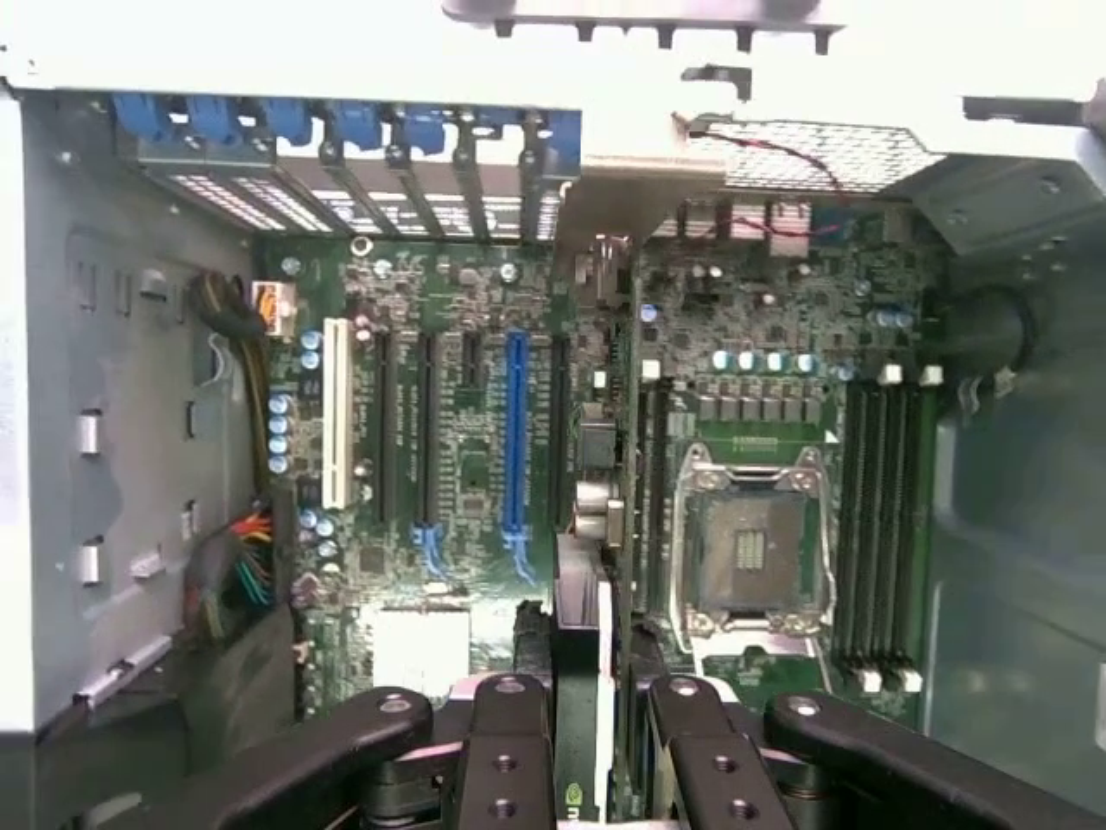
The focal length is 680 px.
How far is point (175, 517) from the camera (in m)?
0.25
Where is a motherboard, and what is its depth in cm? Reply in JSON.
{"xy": [477, 396], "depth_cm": 32.1}
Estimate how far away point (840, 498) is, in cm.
33.2
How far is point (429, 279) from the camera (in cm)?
31.7
